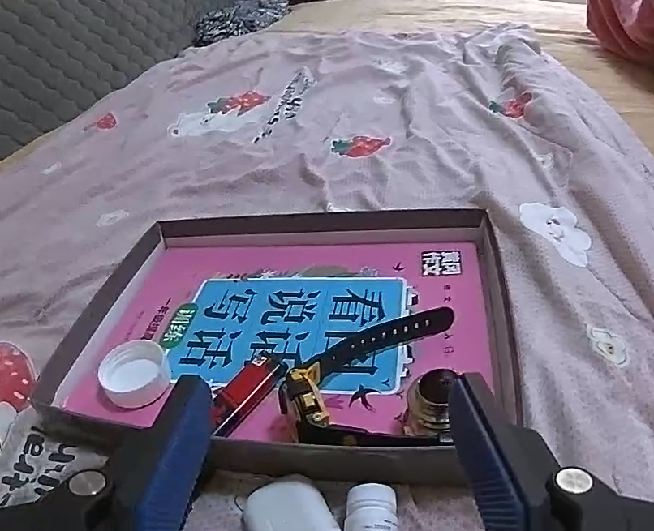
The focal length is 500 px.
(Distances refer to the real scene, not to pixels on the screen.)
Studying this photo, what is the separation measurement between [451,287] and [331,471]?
17.3cm

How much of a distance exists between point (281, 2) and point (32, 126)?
106.6 centimetres

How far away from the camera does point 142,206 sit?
1.767ft

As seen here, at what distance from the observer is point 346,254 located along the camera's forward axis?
415mm

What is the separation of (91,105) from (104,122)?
0.277m

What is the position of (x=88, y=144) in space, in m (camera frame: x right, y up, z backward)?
(-0.381, 0.190, -0.711)

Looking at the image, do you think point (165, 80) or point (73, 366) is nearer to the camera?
point (73, 366)

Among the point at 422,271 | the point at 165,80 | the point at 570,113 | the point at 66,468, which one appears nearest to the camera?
the point at 66,468

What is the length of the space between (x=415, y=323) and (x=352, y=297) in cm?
6.5

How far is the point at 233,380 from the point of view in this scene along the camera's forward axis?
0.303m

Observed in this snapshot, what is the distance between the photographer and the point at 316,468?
0.809 ft

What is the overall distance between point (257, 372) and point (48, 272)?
0.280 metres

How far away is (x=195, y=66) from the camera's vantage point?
95.5 cm

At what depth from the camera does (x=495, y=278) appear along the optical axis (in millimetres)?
340

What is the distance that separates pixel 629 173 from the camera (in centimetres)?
47.2

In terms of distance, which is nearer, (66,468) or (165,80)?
(66,468)

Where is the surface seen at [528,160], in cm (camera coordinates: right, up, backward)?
(22.9, 11.9, -52.6)

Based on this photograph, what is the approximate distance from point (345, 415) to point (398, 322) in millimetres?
71

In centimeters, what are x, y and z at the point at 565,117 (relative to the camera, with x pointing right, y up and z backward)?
(28.9, 17.8, -53.5)

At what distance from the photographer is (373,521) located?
21.5 centimetres

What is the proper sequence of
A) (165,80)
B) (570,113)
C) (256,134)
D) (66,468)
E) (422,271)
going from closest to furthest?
(66,468) → (422,271) → (570,113) → (256,134) → (165,80)

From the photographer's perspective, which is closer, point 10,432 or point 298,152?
point 10,432

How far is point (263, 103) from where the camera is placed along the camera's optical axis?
29.50 inches
